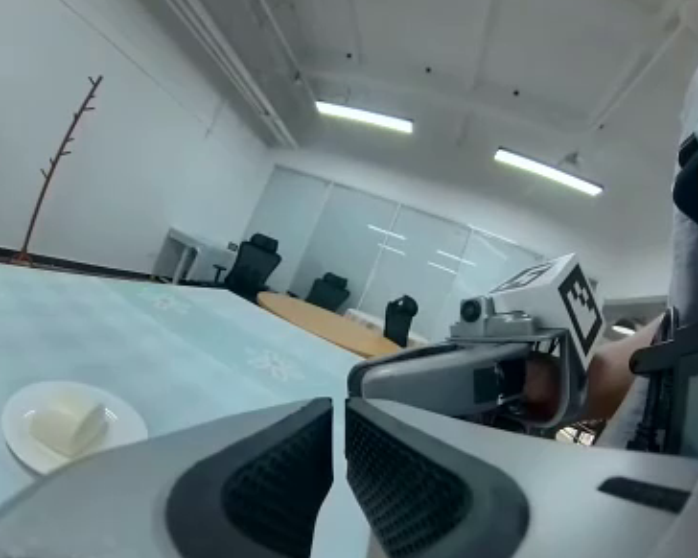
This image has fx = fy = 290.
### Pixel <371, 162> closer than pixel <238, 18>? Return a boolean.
false

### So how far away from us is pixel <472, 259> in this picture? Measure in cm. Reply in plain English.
Roughly 379 centimetres from the viewpoint.

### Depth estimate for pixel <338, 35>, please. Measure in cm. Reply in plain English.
282 centimetres or so.

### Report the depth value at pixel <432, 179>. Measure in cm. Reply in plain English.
Its depth is about 399 centimetres.

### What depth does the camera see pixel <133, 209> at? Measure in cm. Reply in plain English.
264 centimetres from the camera.

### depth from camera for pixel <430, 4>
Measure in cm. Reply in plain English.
The depth is 206 centimetres.

